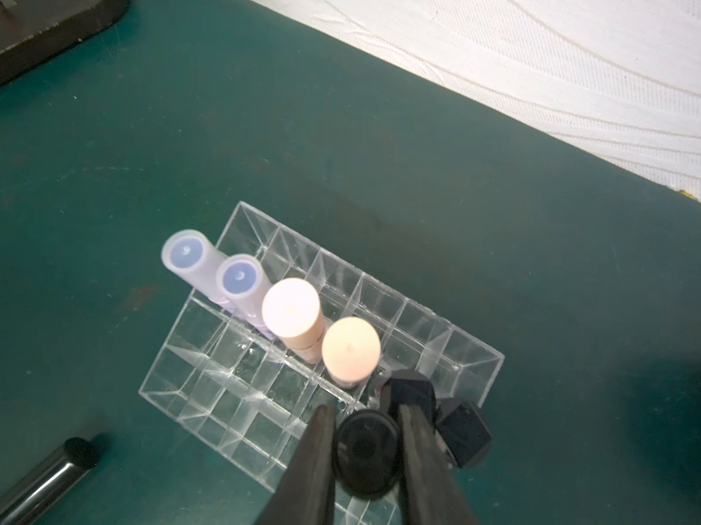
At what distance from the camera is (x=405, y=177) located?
25.7 centimetres

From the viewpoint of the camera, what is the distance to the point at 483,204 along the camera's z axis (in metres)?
0.25

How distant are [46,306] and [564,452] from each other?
1.144 ft

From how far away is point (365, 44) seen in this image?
0.33 meters

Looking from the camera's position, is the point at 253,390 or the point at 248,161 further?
the point at 248,161

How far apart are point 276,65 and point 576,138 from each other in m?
0.31

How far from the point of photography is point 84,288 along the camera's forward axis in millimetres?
210

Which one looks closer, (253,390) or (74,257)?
(253,390)

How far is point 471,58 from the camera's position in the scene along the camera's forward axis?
11.44 inches

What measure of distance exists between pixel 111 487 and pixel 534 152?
386 millimetres

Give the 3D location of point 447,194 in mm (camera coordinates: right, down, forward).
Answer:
(85, -55, 252)

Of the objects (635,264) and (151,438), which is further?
(635,264)

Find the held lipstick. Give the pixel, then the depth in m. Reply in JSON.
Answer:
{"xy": [366, 455], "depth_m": 0.075}

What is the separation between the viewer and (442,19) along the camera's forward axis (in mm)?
281

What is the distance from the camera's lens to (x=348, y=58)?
1.019 ft

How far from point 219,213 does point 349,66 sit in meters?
0.20

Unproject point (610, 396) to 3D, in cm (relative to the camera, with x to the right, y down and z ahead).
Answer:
(17.8, 8.5, 19.7)

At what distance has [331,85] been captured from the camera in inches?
11.58
